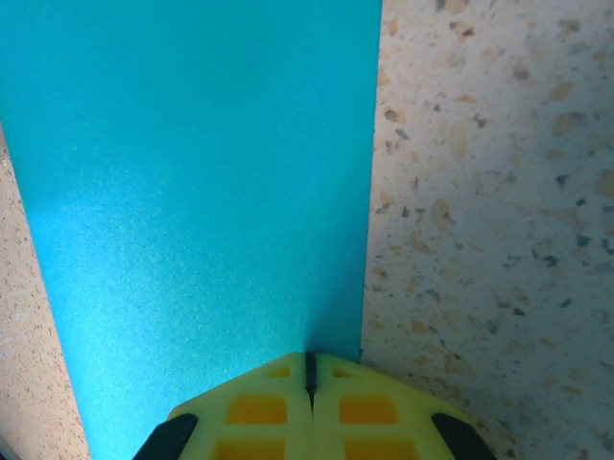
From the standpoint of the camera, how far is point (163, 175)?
0.106 m

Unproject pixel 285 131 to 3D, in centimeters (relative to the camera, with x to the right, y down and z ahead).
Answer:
(-0.5, -2.1, 7.7)

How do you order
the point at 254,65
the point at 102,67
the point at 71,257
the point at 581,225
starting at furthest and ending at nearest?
the point at 71,257
the point at 102,67
the point at 254,65
the point at 581,225

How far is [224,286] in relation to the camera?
10.2cm

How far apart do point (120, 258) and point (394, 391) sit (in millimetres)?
109

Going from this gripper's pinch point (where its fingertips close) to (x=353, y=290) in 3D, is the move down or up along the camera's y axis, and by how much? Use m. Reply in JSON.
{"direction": "up", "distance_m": 0.022}

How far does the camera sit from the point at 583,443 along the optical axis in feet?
0.205

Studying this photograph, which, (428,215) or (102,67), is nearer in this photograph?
(428,215)

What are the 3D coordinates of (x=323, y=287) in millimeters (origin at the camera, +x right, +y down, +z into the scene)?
(3, 12, 84)

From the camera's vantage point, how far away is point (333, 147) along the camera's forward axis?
73 millimetres

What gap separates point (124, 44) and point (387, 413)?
0.110 metres

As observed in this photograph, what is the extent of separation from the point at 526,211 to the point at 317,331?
52mm

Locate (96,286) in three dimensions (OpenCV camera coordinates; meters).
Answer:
(-0.089, 0.022, 0.156)

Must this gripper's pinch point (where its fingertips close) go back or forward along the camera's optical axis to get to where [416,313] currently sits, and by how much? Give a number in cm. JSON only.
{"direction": "back", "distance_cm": 1.9}

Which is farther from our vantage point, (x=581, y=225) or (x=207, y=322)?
(x=207, y=322)

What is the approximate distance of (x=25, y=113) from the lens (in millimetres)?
146

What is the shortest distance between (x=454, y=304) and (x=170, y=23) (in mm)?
88

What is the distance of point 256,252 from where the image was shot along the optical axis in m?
0.092

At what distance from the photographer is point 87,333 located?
17.5 centimetres

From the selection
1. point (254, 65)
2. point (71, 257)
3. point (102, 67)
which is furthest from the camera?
point (71, 257)

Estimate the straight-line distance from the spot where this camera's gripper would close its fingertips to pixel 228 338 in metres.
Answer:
0.029

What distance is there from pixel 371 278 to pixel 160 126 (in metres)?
0.069

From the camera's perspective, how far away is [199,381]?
12.5 cm

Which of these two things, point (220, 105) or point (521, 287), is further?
point (220, 105)

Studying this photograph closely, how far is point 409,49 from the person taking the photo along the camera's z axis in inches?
2.42

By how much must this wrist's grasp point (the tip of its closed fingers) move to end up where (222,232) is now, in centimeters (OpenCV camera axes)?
(-2.4, -3.5, 0.4)

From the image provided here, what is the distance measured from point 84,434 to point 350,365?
217 millimetres
